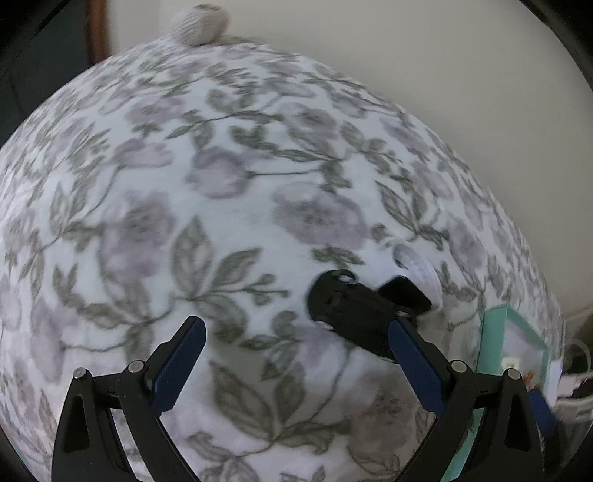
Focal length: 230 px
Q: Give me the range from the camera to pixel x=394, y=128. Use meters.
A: approx. 0.250 meters
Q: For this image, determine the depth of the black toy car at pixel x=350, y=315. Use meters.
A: approx. 0.121 meters
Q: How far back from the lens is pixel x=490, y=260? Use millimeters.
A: approx. 209 millimeters
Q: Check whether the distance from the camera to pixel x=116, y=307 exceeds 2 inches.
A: yep
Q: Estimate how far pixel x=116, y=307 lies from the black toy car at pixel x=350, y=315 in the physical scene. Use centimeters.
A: approx. 14.3 centimeters
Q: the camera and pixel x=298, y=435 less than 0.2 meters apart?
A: yep
